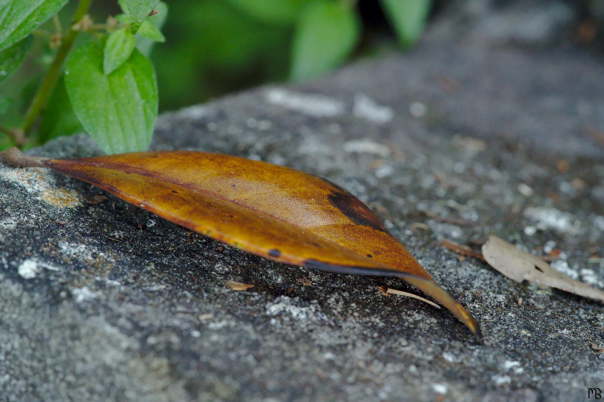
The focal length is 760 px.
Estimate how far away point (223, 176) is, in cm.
14.0
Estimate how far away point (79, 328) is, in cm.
12.1
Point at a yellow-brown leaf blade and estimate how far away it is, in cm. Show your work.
Pixel: (261, 211)
Edges: (50, 160), (473, 320)
Span in pixels = sqrt((473 - 50)^2 + (320 - 160)^2) = 452 px
Real span: about 8.1 cm
Distance from the camera = focal length * real span / span in pixels = 760 * 8.1 / 452 = 13.6 cm
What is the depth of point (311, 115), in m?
0.222
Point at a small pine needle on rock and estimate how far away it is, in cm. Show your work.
Pixel: (405, 294)
Edges: (378, 287), (440, 306)
Span in pixels = sqrt((440 - 378)^2 + (306 - 287)^2) = 65 px
Real span: about 1.2 cm
Distance from the camera = focal length * real span / span in pixels = 760 * 1.2 / 65 = 14.0 cm
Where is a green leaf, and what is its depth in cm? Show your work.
Pixel: (113, 99)
Edges: (79, 48), (146, 148)
Span in pixels = sqrt((146 - 79)^2 + (148 - 48)^2) = 120 px
Real span: about 2.5 cm
Distance from the camera = focal length * real span / span in pixels = 760 * 2.5 / 120 = 15.8 cm
